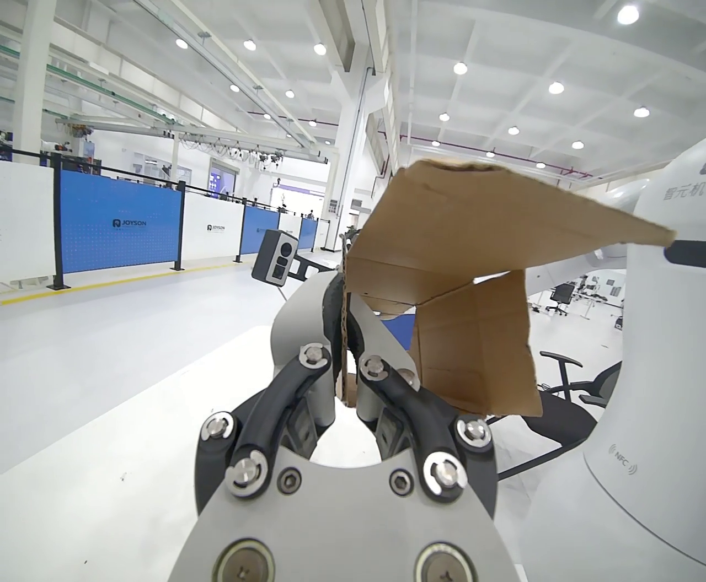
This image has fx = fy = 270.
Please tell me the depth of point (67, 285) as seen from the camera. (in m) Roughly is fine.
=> 2.4
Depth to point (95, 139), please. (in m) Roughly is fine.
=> 4.6
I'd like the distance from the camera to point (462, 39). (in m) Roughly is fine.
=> 4.6
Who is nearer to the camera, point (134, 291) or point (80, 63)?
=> point (134, 291)
